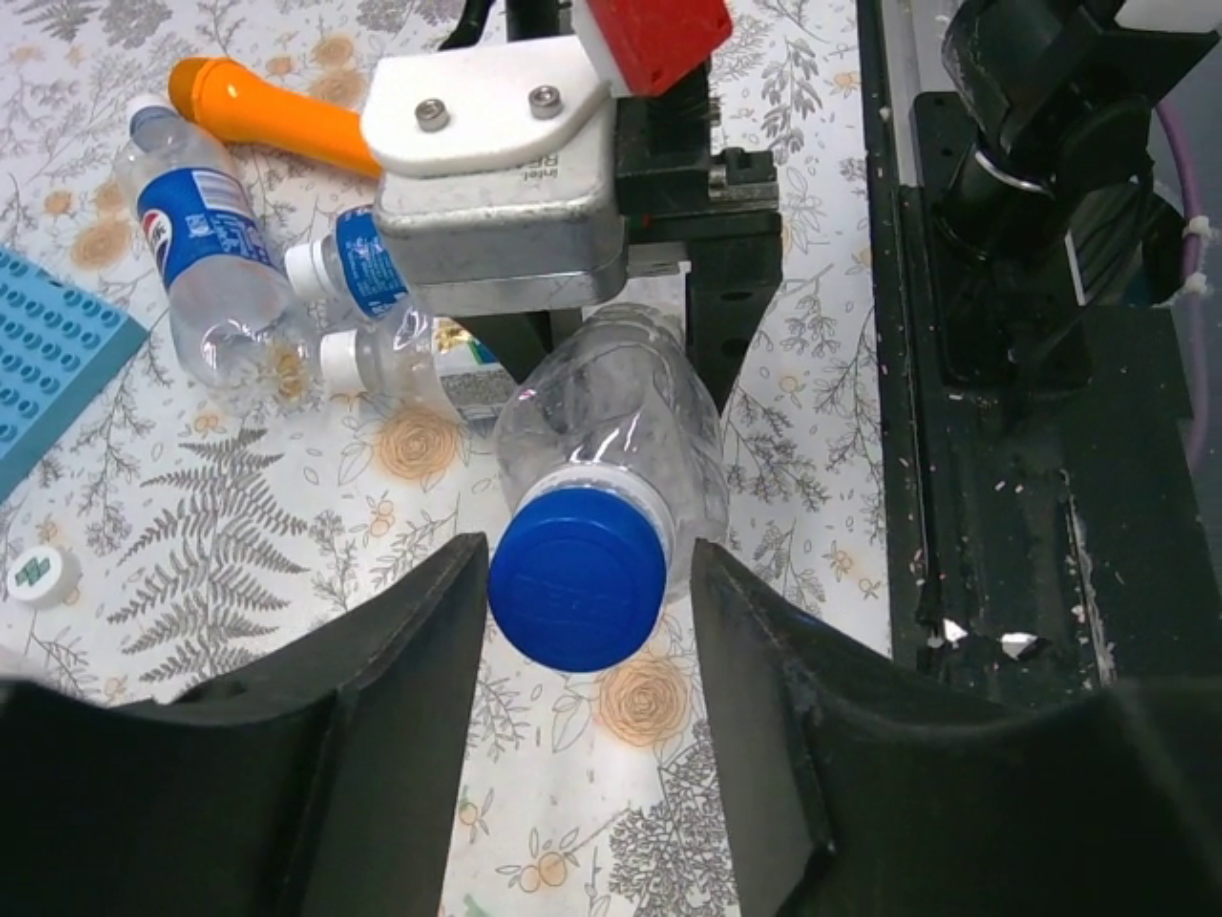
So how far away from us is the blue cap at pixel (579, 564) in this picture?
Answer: Approximately 0.123 meters.
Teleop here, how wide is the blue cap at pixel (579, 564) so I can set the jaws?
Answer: It measures about 0.028 meters.
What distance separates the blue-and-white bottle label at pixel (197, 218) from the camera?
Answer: Roughly 0.387 meters.
